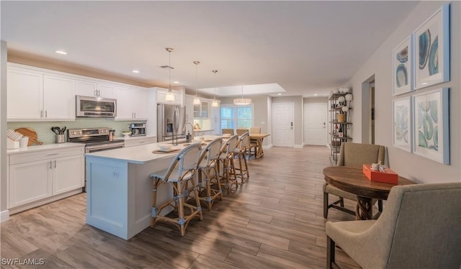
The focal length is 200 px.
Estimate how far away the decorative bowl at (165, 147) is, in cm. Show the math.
Opposite edges: (158, 147), (172, 147)
Physical size ≈ 19.2 cm
Size in the image = 172 − 158 = 14 px
Distance = focal length × physical size / size in the image = 200 × 19.2 / 14 = 274.3 cm
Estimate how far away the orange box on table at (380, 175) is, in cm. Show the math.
Opposite edges: (362, 171), (398, 178)
Physical size ≈ 33.3 cm
Size in the image = √((398 − 362)² + (178 − 171)²) = 37 px
Distance = focal length × physical size / size in the image = 200 × 33.3 / 37 = 180.0 cm
